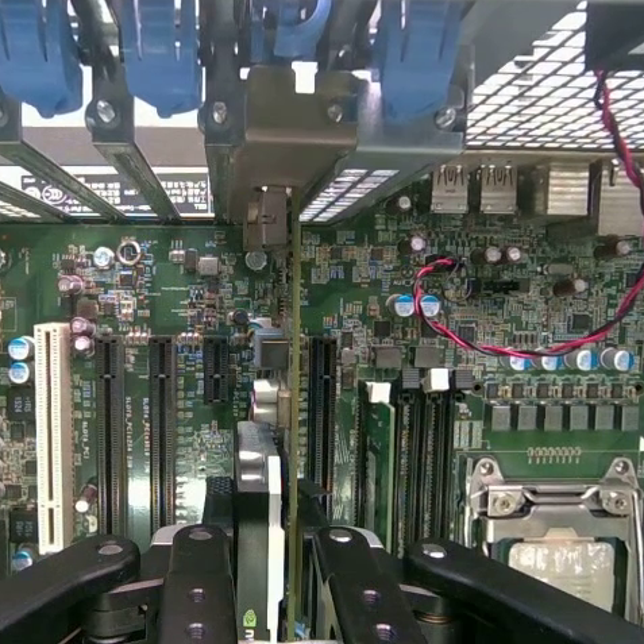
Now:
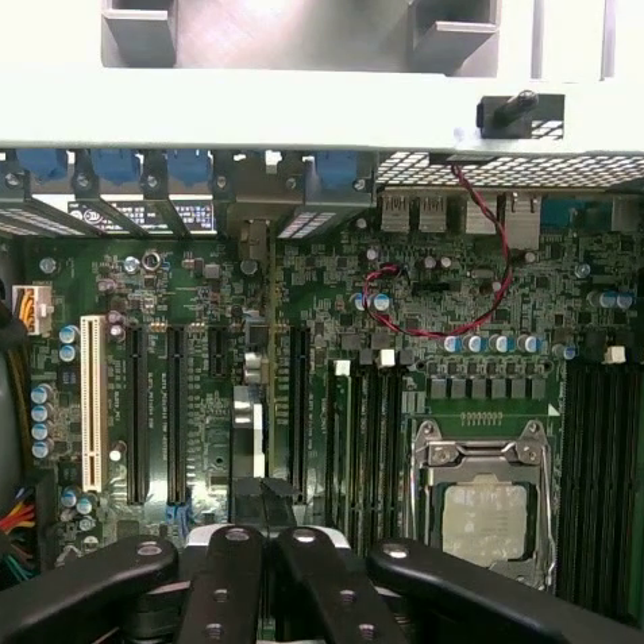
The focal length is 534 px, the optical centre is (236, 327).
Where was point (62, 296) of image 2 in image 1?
[14, 298]
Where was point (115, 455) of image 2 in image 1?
[81, 505]
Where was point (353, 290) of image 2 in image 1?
[390, 291]
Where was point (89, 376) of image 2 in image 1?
[47, 401]
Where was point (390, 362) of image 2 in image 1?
[443, 385]
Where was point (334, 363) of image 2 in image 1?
[367, 386]
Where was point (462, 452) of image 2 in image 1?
[530, 500]
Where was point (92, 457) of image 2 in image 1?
[51, 508]
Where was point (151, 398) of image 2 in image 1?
[130, 430]
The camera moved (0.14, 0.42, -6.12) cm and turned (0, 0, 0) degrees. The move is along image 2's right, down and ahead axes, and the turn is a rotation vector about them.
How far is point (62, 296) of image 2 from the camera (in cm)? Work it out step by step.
Same point in image 1: (14, 298)
Lens distortion: small
Without the rotation = (14, 298) rotated by (0, 0, 0) degrees = (14, 298)
Disparity in x = 14 - 62 = -48 px
Pixels from centre = 14 - 236 = -222 px
Depth = (focal length × move right - pixels from centre × move ahead) / disparity = (534 × 0.14 - (-222) × (-6.12)) / (-48) = (74.76 - 1358.64) / (-48) = -1283.88 / (-48) = 26.7 cm
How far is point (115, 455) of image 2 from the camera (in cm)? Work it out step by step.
Same point in image 1: (81, 505)
Lens distortion: small
Without the rotation = (81, 505) rotated by (0, 0, 0) degrees = (81, 505)
Disparity in y = 505 - 455 = 50 px
Pixels from centre = 505 - 327 = 178 px
Depth = (focal length × move down - pixels from centre × move ahead) / disparity = (534 × 0.42 - 178 × (-6.12)) / 50 = (224.28 - (-1089.36)) / 50 = 1313.64 / 50 = 26.3 cm
